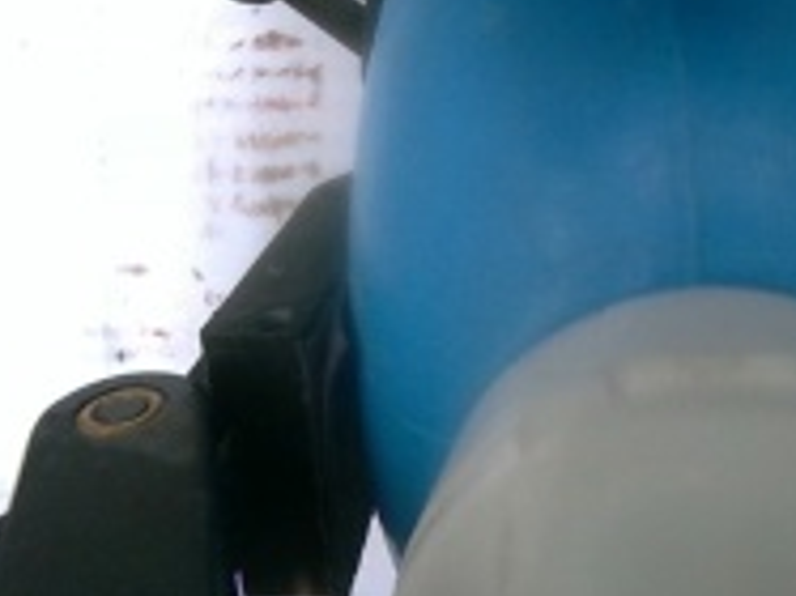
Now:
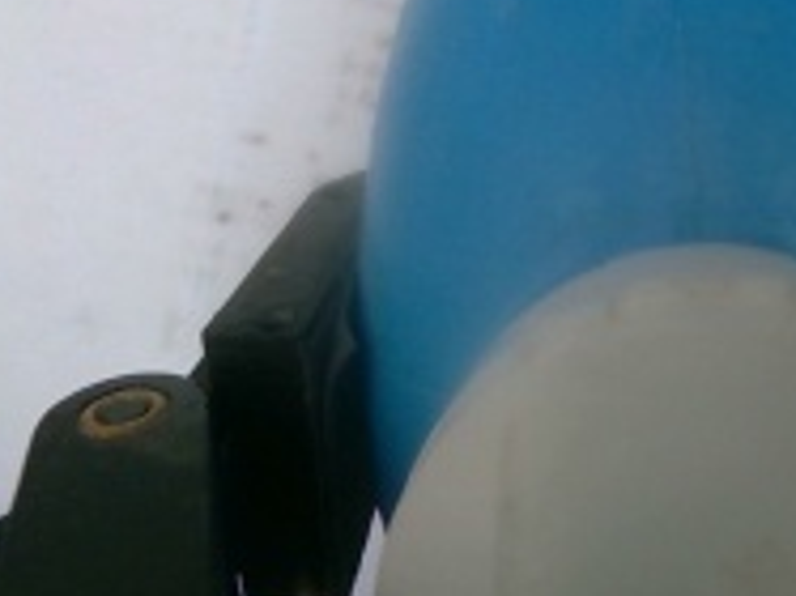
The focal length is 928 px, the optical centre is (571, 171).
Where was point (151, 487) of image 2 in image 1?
on the gripper
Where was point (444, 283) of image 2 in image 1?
moved
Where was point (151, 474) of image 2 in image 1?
on the gripper
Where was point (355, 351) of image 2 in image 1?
on the gripper
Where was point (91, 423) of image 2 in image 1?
on the gripper
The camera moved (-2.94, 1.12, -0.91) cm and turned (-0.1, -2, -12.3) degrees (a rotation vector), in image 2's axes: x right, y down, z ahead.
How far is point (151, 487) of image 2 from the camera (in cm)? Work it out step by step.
Same point in image 1: it moves with the camera, so can't triangulate
Depth by eye ≈ 6.2 cm
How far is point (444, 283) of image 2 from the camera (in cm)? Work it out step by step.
Same point in image 1: it moved, so can't triangulate
Depth by eye ≈ 7.9 cm
